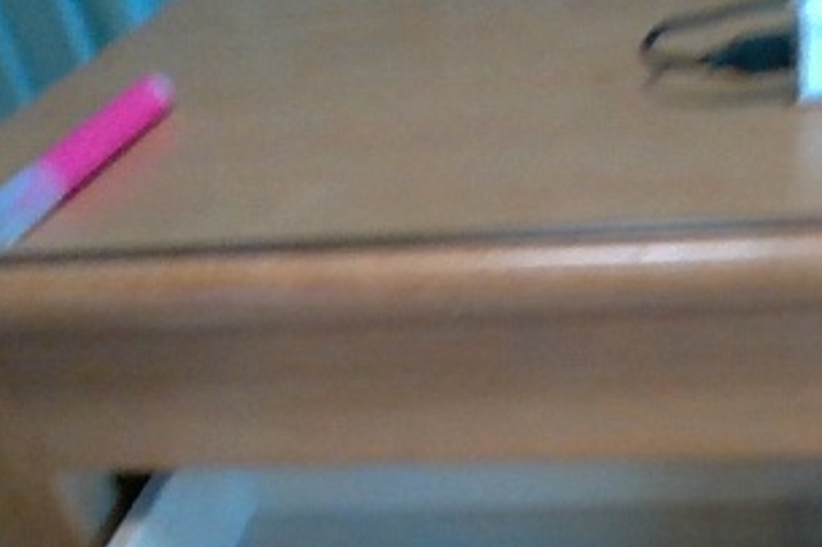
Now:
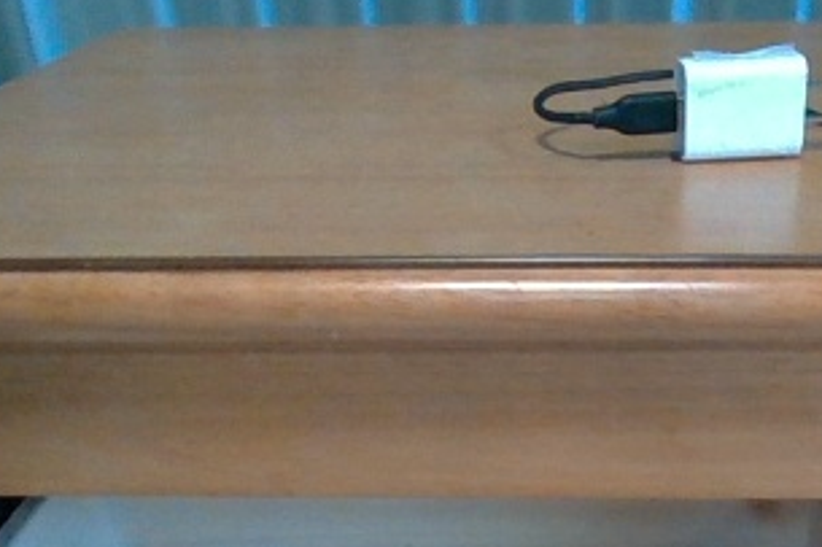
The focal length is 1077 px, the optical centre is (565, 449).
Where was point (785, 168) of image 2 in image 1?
out of view
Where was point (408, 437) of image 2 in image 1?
[531, 405]
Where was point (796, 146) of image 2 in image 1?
out of view
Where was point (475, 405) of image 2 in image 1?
[598, 372]
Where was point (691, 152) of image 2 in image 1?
[810, 91]
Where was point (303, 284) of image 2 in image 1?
[424, 261]
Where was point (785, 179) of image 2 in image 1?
out of view
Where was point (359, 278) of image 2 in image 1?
[480, 253]
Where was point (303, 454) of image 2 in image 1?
[428, 423]
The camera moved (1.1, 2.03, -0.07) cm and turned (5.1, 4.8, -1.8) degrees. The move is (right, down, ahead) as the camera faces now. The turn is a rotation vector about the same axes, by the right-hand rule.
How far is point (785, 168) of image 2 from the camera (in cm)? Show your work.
In image 1: out of view, so can't triangulate
Depth: about 39.7 cm
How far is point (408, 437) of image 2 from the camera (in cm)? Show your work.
In image 1: (531, 405)
Lens distortion: small
Without the rotation = (531, 405) rotated by (-5.1, -4.8, 1.8) degrees = (440, 499)
Disparity in y = 499 - 437 = 62 px
Pixels from centre = 499 - 449 = 50 px
Depth = (focal length * move down - pixels from centre * move ahead) / disparity = (1077 * 2.03 - 50 * (-0.07)) / 62 = (2186.31 - (-3.5)) / 62 = 2189.81 / 62 = 35.3 cm
